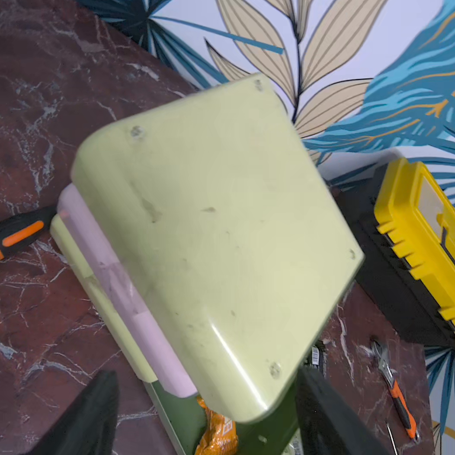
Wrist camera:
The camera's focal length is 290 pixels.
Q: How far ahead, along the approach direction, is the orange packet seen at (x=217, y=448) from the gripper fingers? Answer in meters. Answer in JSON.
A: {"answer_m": 0.136}
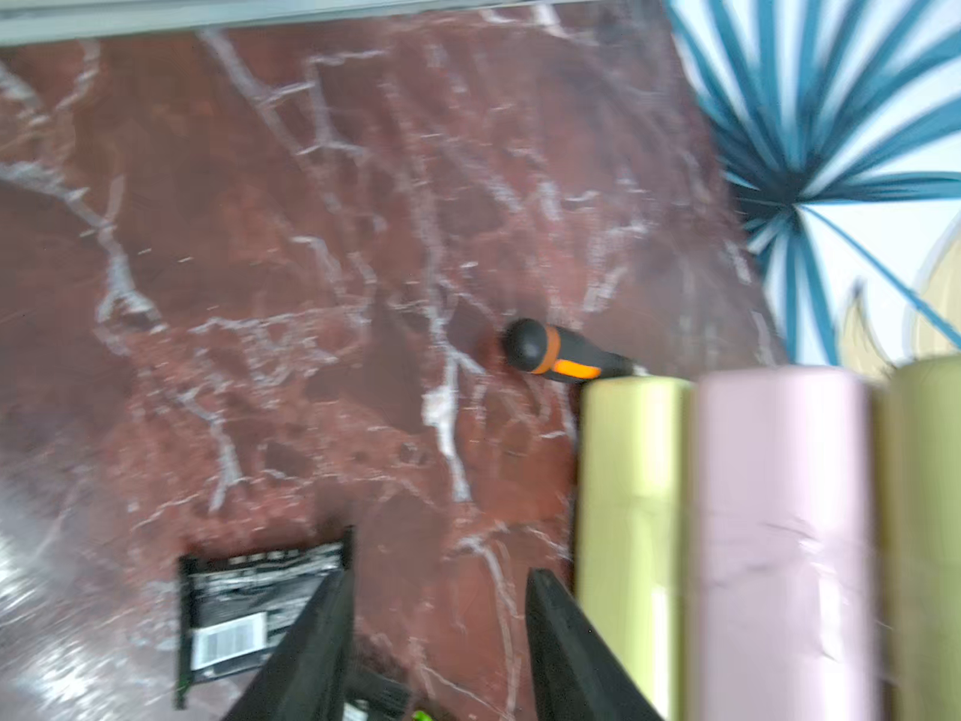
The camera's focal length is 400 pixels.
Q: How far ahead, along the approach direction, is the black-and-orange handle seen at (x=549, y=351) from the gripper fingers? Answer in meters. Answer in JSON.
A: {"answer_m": 0.166}
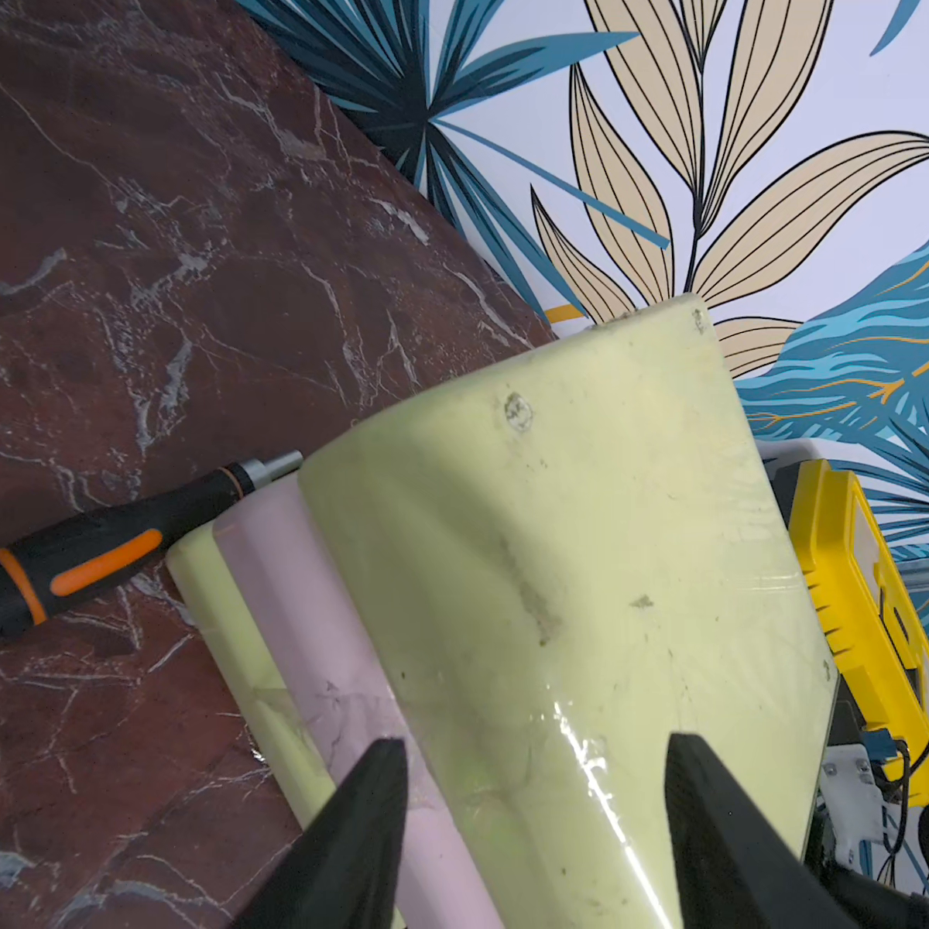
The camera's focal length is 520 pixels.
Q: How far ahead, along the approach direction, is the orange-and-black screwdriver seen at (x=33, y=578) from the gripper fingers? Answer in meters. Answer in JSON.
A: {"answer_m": 0.100}
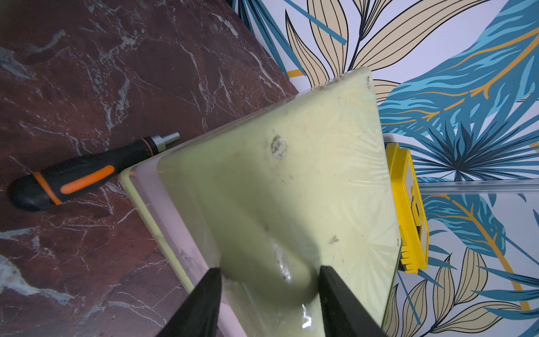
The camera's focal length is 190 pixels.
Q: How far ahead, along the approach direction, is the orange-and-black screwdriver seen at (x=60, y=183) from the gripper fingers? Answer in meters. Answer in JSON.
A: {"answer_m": 0.082}
